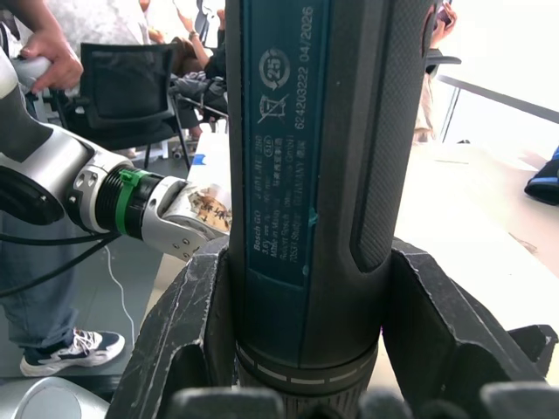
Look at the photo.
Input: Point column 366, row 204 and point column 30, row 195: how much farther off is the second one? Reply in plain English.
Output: Along the optical axis, point column 30, row 195 is offset behind point column 366, row 204 by 0.190 m.
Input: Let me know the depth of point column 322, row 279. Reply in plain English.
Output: Point column 322, row 279 has a depth from the camera of 0.065 m.
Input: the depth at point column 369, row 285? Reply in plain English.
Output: The scene depth at point column 369, row 285 is 0.070 m.
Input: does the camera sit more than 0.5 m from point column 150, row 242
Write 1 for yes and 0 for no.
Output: 0
